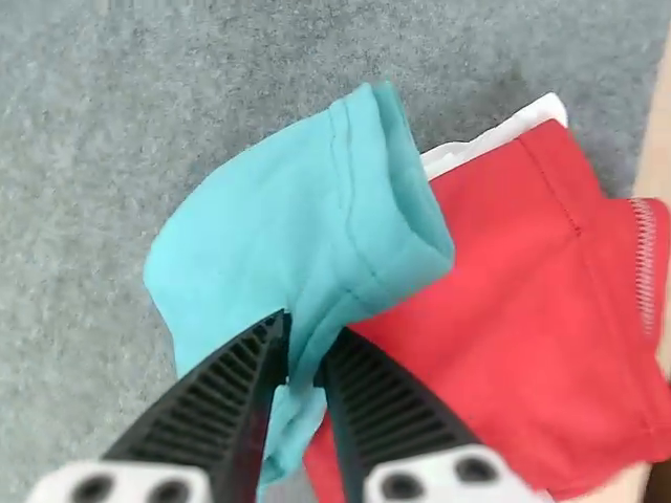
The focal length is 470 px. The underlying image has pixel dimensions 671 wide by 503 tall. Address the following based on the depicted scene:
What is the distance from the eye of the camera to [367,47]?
0.793ft

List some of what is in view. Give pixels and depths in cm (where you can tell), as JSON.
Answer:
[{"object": "folded red shirt", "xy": [503, 315], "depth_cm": 19.5}, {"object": "teal shirt", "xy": [305, 232]}]

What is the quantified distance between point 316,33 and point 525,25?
0.102 metres

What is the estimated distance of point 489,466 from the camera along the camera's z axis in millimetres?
77

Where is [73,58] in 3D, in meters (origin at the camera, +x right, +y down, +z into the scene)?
(-0.143, -0.105, 0.268)

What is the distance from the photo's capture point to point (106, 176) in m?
0.270

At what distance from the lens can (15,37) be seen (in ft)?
0.895

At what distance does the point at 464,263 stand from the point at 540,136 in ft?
0.193

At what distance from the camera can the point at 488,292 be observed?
0.194 meters

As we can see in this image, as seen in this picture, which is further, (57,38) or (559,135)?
(57,38)

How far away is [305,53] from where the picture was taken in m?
0.246

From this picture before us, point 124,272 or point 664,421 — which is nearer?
point 664,421

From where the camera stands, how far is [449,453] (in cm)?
7.9

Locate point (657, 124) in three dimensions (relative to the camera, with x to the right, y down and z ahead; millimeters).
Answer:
(152, -56, 219)

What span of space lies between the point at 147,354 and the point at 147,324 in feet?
0.057

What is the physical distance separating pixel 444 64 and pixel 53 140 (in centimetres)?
21.9

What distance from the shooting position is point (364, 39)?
0.241 meters
